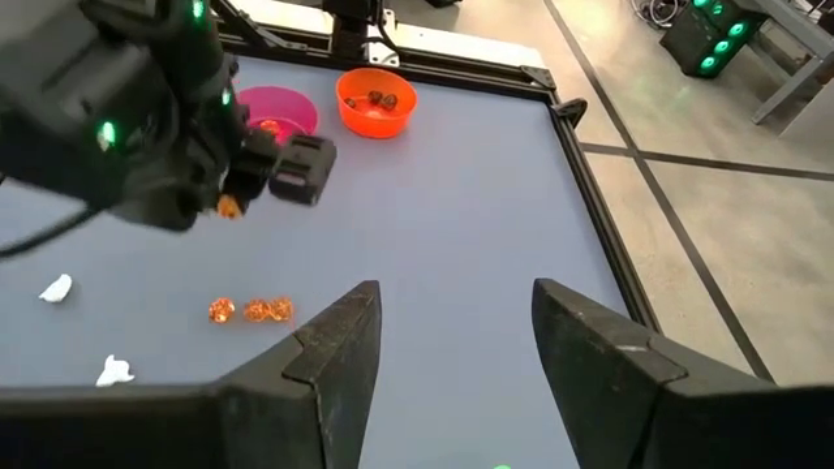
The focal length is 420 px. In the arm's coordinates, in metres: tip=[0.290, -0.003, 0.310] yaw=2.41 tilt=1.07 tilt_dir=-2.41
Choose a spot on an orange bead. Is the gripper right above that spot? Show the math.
Orange bead: pixel (222, 310)
Spot straight below the gripper: below the picture
Offset right in the picture ≈ -0.136 m
Offset up in the picture ≈ 0.145 m
Picture right, in the arm's axes = (cos(yaw), sin(yaw)) = (cos(2.41), sin(2.41)) = (-0.744, 0.668)
Picture up, in the arm's axes = (-sin(yaw), cos(yaw)) = (-0.668, -0.744)
Move = offset right * picture right + offset up * picture up = -0.136 * (-0.744, 0.668) + 0.145 * (-0.668, -0.744) = (0.004, -0.199) m
Goal = tip + move = (0.290, -0.003) + (0.004, -0.199) = (0.294, -0.202) m
Distance to move = sqrt(0.004^2 + (-0.199)^2) = 0.199 m
Lined up (within 0.02 m)? 0.199 >= 0.02, so no
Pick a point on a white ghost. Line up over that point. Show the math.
White ghost: pixel (54, 295)
Spot straight below the gripper: below the picture
Offset right in the picture ≈ -0.282 m
Offset up in the picture ≈ 0.143 m
Picture right, in the arm's axes = (cos(yaw), sin(yaw)) = (cos(2.41), sin(2.41)) = (-0.744, 0.668)
Picture up, in the arm's axes = (-sin(yaw), cos(yaw)) = (-0.668, -0.744)
Move = offset right * picture right + offset up * picture up = -0.282 * (-0.744, 0.668) + 0.143 * (-0.668, -0.744) = (0.114, -0.295) m
Goal = tip + move = (0.290, -0.003) + (0.114, -0.295) = (0.404, -0.298) m
Distance to move = sqrt(0.114^2 + (-0.295)^2) = 0.316 m
Already lined up (within 0.02 m)? 0.316 >= 0.02, so no
